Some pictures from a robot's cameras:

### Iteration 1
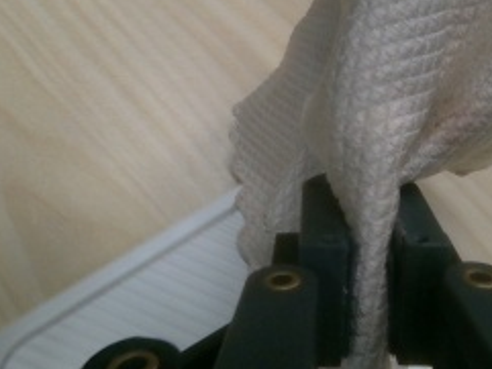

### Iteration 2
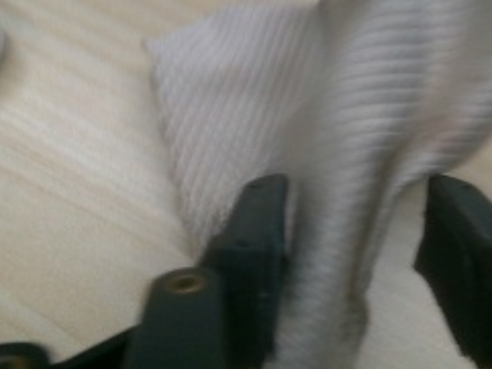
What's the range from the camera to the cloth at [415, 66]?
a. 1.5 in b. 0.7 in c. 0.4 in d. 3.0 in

d

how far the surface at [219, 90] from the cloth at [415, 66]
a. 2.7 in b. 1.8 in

a

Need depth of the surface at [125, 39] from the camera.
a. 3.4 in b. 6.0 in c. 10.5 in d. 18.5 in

b

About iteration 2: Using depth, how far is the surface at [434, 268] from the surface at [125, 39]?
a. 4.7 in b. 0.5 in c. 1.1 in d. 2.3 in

a

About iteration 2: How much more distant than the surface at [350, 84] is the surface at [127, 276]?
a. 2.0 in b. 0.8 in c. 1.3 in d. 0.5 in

a

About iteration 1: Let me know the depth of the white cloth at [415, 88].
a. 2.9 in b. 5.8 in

a

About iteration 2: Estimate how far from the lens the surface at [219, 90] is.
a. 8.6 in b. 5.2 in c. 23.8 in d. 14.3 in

b

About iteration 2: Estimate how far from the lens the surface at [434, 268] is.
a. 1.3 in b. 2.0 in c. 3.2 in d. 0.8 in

c

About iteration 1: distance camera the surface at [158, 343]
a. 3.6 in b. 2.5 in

b

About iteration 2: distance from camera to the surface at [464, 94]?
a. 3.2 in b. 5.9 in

a

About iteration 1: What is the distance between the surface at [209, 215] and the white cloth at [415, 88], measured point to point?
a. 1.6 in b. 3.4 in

b

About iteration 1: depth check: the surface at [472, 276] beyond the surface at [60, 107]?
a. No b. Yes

a

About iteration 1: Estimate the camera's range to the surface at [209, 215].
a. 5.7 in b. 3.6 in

a

